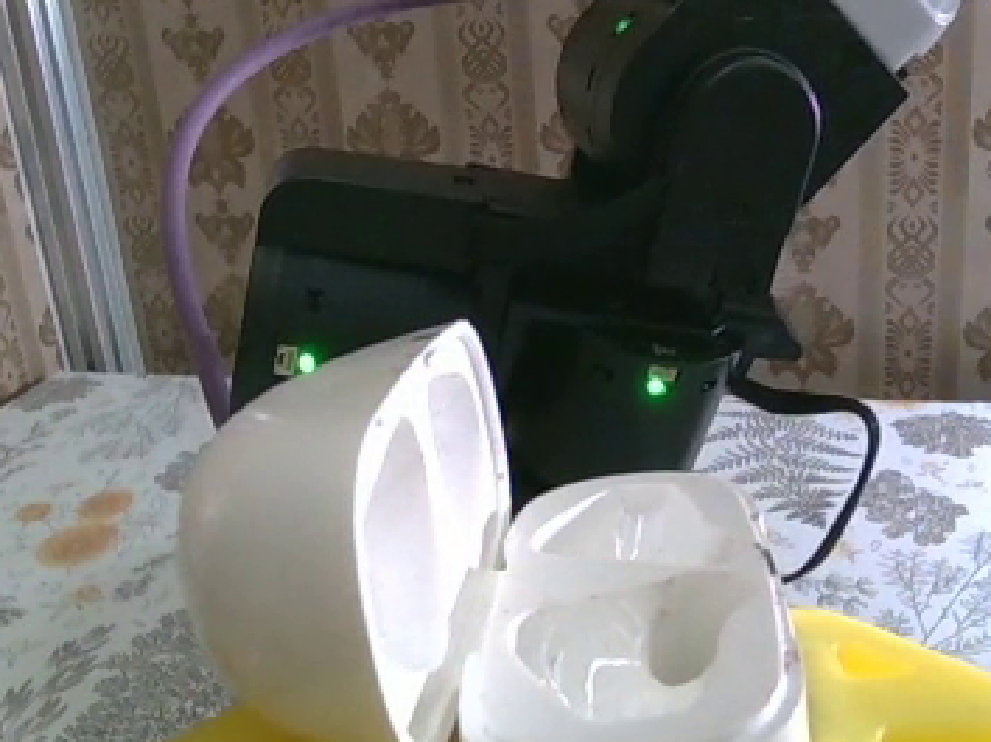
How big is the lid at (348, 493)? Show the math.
Physical size ≈ 2.6 cm
Endpoints: (296, 733), (381, 344)
Size in pixels = √((381 - 296)² + (733 - 344)²) = 398 px
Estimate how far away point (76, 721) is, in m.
0.44
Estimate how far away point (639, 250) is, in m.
0.25
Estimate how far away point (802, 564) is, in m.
0.53
